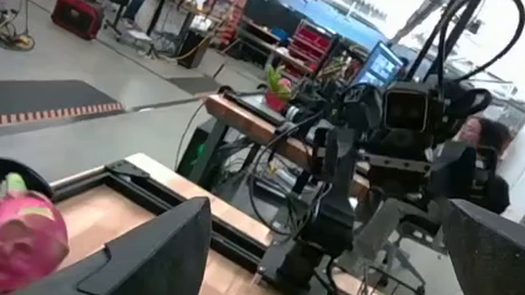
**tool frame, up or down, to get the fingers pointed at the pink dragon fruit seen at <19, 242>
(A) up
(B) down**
B

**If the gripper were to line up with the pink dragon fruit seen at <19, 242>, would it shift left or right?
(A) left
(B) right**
A

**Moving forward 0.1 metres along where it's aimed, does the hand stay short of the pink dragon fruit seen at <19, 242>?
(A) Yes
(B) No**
A

